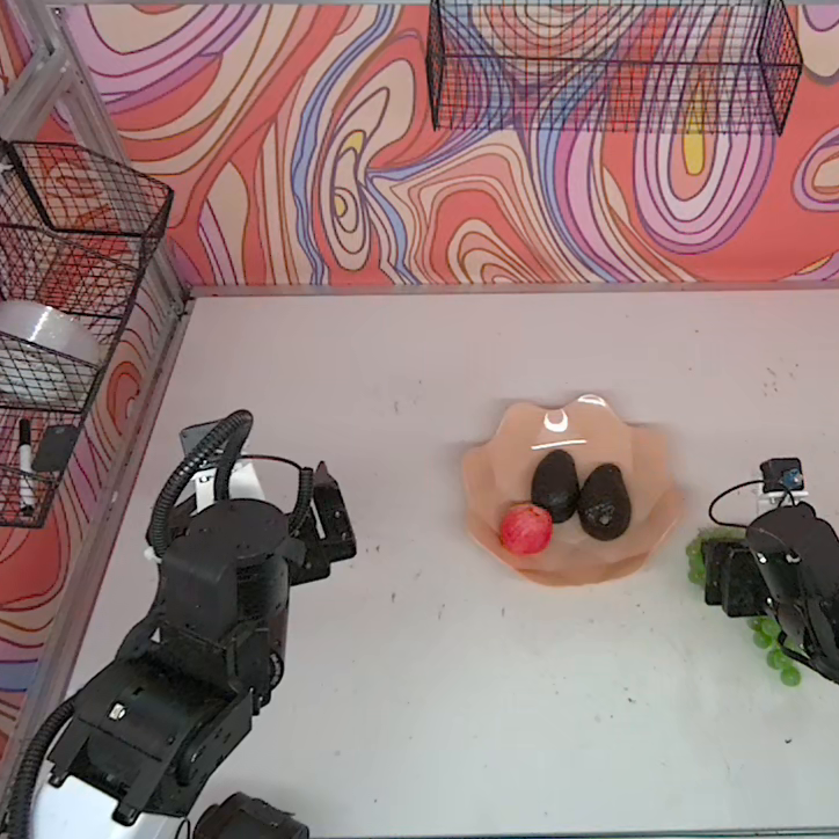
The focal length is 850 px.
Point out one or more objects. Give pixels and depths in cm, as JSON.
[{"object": "pink plastic fruit bowl", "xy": [578, 490], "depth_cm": 97.5}, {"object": "red fake apple", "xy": [525, 529], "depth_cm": 91.7}]
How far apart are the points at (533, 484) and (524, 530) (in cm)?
7.3
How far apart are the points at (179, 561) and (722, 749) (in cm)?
58.3
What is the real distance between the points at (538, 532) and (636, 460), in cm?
16.7
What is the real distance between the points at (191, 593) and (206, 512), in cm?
5.2
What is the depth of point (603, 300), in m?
1.272
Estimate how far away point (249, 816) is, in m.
0.671
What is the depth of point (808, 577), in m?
0.658
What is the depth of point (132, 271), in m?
0.801
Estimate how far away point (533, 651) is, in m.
0.891
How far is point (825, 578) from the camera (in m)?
0.654
